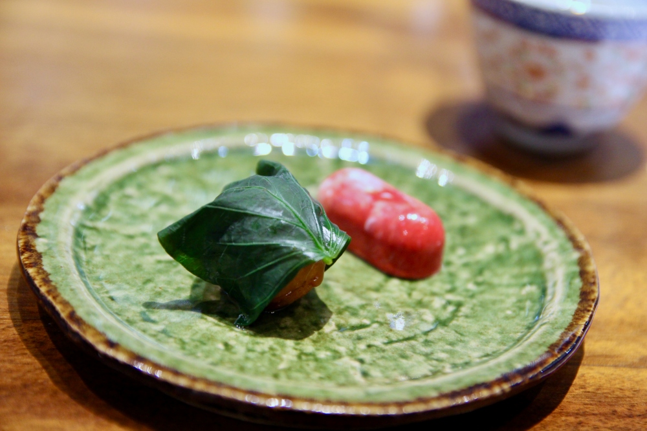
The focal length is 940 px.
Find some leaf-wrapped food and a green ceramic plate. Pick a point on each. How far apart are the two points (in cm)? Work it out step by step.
Leaf-wrapped food: at (255, 237), depth: about 24.5 cm
Green ceramic plate: at (336, 323), depth: about 25.5 cm
Gap across the image: about 3.2 cm
Depth gap = 25.5 - 24.5 = 1.0 cm
Straight-line distance = sqrt(gap across the image^2 + depth gap^2) = sqrt(3.2^2 + 1.0^2) = 3.4 cm
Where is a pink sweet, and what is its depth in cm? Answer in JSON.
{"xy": [384, 223], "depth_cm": 28.4}
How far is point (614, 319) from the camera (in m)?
0.287
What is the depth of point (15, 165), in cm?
32.9
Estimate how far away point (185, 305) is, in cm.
24.9
